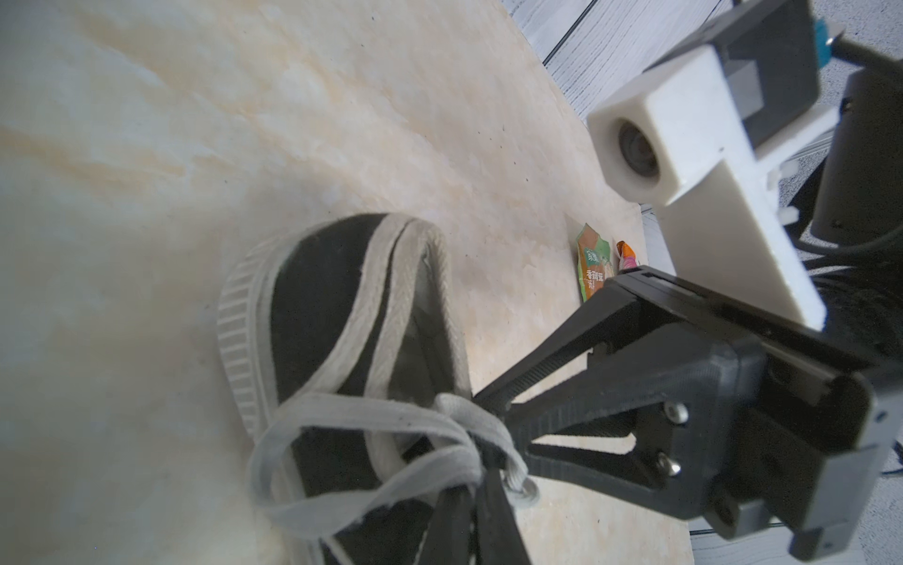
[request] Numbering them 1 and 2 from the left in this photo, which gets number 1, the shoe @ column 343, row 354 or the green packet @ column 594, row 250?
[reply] The shoe.
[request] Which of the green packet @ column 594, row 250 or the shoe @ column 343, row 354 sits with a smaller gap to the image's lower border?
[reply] The shoe.
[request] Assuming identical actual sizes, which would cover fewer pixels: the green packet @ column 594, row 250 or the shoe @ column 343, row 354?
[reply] The green packet.
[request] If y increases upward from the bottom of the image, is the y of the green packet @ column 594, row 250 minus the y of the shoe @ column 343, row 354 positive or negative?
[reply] Positive.
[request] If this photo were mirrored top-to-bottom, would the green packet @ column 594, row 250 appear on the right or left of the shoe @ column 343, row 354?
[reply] Right.
